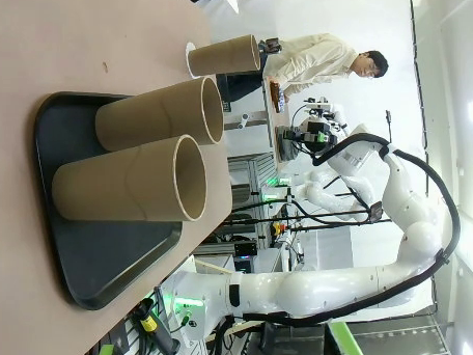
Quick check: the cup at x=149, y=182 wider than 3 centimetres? Yes
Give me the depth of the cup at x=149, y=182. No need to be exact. Around 34 centimetres
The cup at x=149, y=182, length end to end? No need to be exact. Around 17 centimetres
